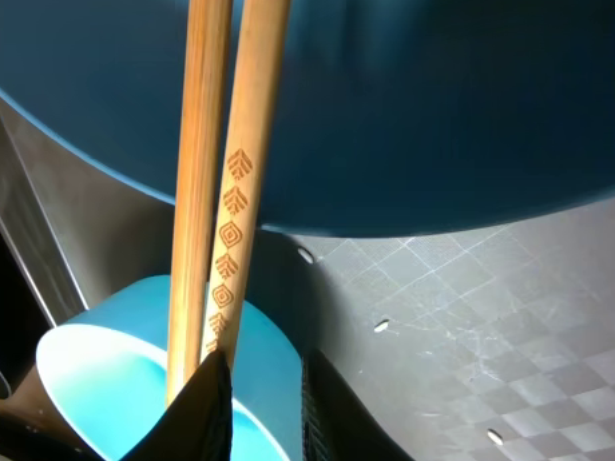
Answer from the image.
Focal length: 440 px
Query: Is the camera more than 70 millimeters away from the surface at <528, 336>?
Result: yep
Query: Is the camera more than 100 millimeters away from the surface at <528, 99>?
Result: nope
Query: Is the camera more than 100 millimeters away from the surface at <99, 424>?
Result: yep
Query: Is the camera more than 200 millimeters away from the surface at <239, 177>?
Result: nope
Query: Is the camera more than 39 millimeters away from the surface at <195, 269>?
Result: yep
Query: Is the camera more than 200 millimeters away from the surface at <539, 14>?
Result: nope
